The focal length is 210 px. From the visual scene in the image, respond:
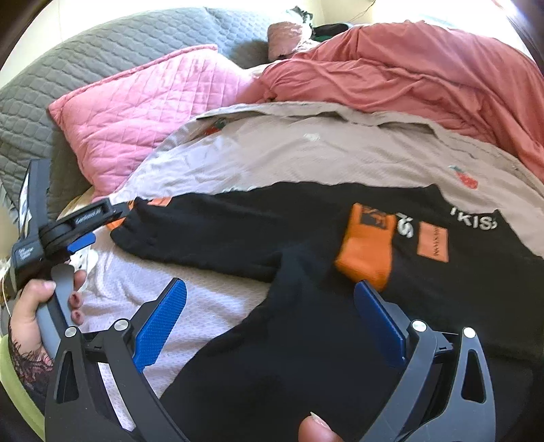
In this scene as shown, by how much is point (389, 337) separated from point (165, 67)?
2.715 feet

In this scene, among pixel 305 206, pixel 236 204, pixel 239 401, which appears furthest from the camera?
pixel 236 204

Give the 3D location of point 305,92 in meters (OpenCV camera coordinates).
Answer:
(0.098, -0.358, 0.485)

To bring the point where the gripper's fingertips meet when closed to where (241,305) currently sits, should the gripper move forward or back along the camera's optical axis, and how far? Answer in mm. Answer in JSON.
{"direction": "forward", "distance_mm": 51}

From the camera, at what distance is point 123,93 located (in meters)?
0.406

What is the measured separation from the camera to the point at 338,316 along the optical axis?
148 mm

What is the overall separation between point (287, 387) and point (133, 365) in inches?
4.32

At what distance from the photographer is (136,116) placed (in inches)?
17.28

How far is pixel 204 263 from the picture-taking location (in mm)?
208

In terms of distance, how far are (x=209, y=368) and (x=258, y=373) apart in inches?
1.46

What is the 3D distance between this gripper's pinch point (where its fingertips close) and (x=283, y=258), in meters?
0.054

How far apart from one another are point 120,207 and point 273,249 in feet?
0.619

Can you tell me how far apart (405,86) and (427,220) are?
1.269 feet

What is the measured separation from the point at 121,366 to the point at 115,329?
2.3cm

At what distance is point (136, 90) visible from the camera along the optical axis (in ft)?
1.415

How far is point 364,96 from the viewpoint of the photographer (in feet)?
1.295

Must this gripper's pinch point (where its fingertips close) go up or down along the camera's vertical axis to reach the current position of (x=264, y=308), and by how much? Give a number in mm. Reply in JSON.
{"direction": "down", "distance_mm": 28}

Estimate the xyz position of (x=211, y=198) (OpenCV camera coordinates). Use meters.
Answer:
(-0.085, -0.038, 0.297)

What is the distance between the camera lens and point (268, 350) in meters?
0.134

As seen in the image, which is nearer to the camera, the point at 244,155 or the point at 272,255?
the point at 272,255

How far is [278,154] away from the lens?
358 millimetres

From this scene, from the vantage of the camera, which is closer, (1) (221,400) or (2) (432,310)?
(1) (221,400)

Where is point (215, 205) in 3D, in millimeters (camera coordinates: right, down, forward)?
(-75, -26, 280)

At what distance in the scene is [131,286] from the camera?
0.678 ft

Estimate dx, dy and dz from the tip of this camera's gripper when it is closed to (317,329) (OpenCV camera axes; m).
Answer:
(0.035, 0.044, 0.013)

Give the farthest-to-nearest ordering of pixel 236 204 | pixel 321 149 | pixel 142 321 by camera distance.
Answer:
pixel 321 149 → pixel 236 204 → pixel 142 321

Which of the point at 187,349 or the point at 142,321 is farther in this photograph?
the point at 187,349
